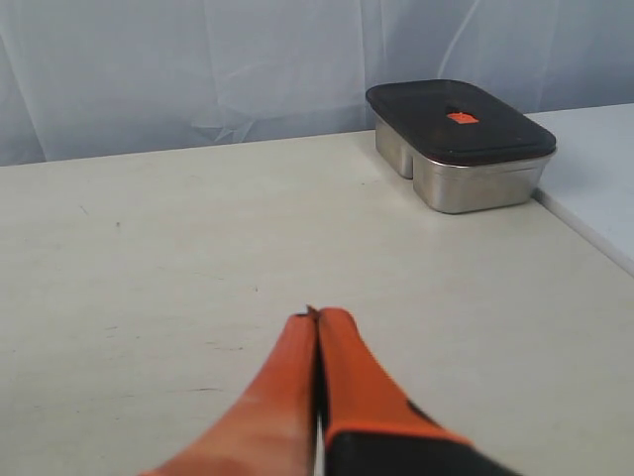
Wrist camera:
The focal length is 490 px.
| distance from camera to point (x=259, y=278) | 0.422 m. |
| distance from camera to point (x=102, y=422) | 0.307 m. |
| distance from camera to point (x=29, y=55) | 0.593 m. |
| distance from camera to point (x=216, y=206) | 0.524 m. |
| distance from camera to point (x=69, y=255) | 0.456 m. |
